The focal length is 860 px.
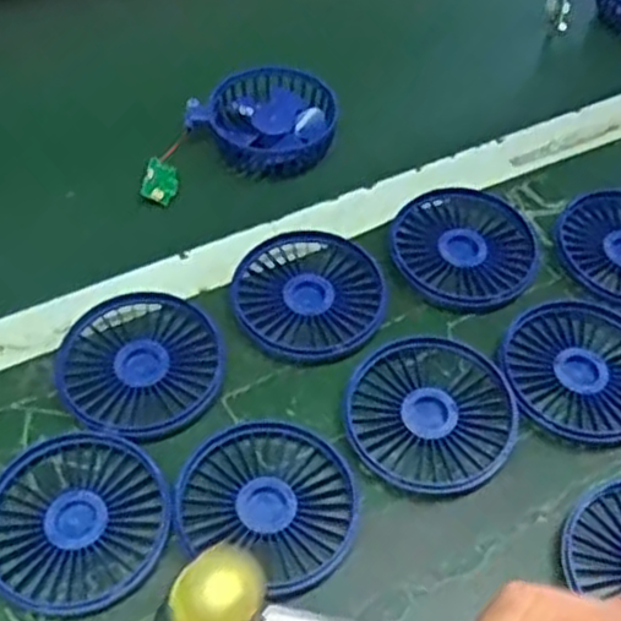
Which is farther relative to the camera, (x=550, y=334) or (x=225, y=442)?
(x=550, y=334)

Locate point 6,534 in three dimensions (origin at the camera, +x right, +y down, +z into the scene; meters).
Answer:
(-0.144, 0.106, 0.407)

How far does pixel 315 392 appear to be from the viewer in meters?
0.463

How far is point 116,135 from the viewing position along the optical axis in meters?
0.976

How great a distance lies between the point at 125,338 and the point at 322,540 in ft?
0.512

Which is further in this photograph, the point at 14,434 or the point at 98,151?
the point at 98,151

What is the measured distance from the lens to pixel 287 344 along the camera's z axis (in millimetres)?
468

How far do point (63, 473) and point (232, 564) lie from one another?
19.7 centimetres

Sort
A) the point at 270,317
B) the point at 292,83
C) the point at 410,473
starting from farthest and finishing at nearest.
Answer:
1. the point at 292,83
2. the point at 270,317
3. the point at 410,473

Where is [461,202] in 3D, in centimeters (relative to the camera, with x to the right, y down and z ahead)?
(9.3, -6.7, 53.1)

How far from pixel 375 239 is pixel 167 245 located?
54.9 cm

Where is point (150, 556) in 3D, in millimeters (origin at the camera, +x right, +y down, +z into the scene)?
(-75, 116, 404)

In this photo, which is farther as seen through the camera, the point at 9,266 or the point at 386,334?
the point at 9,266

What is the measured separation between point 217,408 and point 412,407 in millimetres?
103

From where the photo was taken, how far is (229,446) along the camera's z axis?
43.7cm

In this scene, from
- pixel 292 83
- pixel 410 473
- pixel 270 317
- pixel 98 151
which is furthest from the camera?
pixel 98 151

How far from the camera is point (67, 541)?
15.99 inches

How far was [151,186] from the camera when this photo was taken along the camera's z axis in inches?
22.43

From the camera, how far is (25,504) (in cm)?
41.7

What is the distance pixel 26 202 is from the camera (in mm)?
968

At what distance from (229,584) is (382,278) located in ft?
0.888

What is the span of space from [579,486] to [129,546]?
0.738 feet

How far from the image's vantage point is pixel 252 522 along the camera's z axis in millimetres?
413
